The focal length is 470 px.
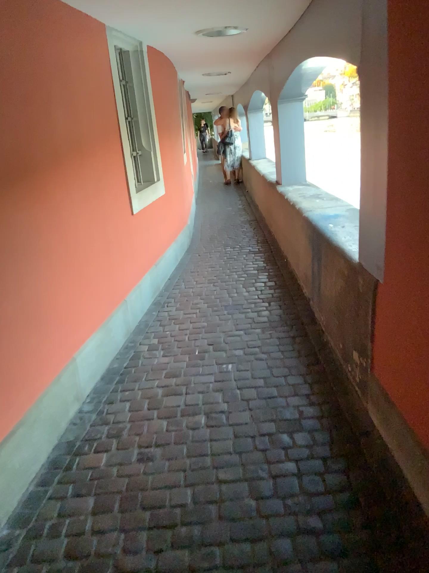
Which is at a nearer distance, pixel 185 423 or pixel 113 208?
pixel 185 423

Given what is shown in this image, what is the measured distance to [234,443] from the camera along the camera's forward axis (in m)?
2.06

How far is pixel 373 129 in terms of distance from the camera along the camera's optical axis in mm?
1854

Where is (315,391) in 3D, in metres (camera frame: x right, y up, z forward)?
(0.51, -0.56, 2.37)

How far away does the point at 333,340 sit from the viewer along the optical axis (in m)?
2.74

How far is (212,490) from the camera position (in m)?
1.81

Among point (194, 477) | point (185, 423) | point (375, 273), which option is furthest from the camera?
point (185, 423)

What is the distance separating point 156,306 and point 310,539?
2.40 m

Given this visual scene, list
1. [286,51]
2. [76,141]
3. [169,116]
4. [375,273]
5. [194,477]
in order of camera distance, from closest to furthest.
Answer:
[194,477] → [375,273] → [76,141] → [286,51] → [169,116]

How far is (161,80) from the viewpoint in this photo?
441 cm

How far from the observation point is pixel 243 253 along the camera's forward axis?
4855 mm

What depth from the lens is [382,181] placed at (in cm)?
187

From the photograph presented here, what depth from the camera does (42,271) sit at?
215cm

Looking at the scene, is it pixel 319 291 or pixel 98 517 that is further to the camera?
pixel 319 291

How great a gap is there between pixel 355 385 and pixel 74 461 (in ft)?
4.44

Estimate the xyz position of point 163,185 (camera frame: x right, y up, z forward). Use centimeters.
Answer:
(-46, 87, 438)

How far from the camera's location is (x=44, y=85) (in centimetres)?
226

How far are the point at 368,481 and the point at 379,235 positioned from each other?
37.6 inches

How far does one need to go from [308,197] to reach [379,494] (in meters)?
2.87

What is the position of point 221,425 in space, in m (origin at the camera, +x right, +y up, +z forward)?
(0.04, -0.67, 2.19)

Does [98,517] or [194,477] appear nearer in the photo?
[98,517]

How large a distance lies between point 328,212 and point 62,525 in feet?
8.05

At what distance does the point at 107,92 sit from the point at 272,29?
1.43 m
